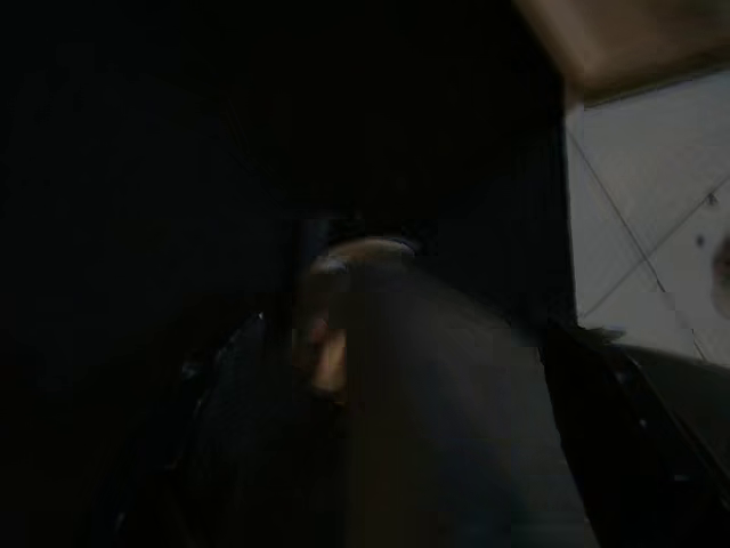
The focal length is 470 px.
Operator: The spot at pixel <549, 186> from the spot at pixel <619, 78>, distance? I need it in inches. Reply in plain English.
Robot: Close to 7.2 inches.
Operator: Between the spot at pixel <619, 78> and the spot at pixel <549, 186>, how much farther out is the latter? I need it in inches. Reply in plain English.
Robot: Around 5.8 inches, I think.
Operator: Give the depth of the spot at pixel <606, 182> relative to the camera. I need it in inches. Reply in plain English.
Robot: Roughly 29.8 inches.
